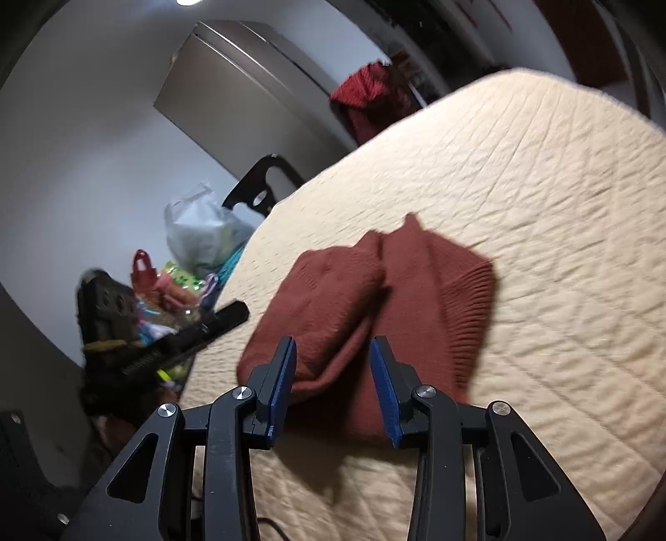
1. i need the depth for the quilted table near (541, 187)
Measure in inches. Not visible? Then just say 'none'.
approximately 5.7 in
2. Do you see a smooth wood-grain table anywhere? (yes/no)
no
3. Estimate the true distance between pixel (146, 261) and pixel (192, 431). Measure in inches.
approximately 40.2 in
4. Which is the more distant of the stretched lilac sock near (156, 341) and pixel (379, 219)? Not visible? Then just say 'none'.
none
